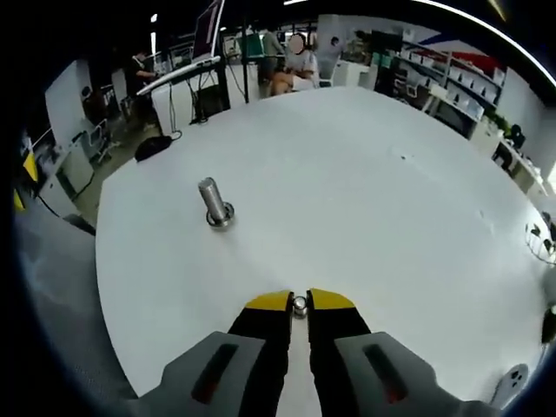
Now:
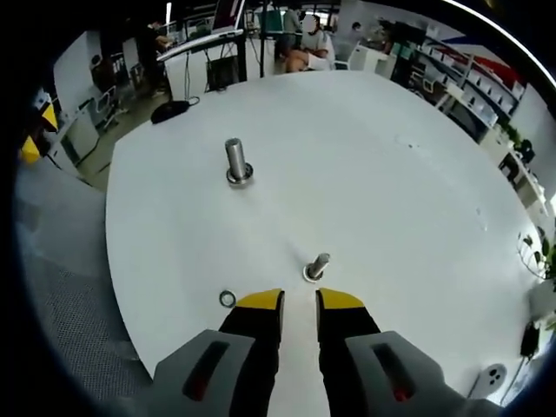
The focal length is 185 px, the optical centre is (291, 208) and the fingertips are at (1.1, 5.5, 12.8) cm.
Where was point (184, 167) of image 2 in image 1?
[166, 209]
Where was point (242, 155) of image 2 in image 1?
[219, 195]
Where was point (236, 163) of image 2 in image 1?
[214, 205]
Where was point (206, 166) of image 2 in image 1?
[187, 207]
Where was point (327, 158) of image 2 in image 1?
[315, 185]
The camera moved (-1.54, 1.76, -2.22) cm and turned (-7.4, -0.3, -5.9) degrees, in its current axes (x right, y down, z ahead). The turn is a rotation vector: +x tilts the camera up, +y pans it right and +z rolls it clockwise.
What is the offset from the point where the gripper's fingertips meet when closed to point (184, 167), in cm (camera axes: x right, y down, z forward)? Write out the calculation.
Same point in image 1: (166, 209)
Lens distortion: too large to triangulate
Depth: about 25.0 cm
Right of the camera: about -16.8 cm
Down from the camera: about -6.6 cm
Offset = (right, down, depth) - fingertips = (-16.8, -6.6, 25.0) - (1.1, 5.5, 12.8) = (-17.9, -12.1, 12.2) cm
If I closed now, would that point be between the fingertips? no
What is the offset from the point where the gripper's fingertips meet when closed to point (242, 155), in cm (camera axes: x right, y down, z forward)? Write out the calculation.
Same point in image 1: (219, 195)
Lens distortion: too large to triangulate
Depth: about 20.0 cm
Right of the camera: about -5.6 cm
Down from the camera: about -6.2 cm
Offset = (right, down, depth) - fingertips = (-5.6, -6.2, 20.0) - (1.1, 5.5, 12.8) = (-6.7, -11.7, 7.2) cm
If I closed now, would that point be between the fingertips? no
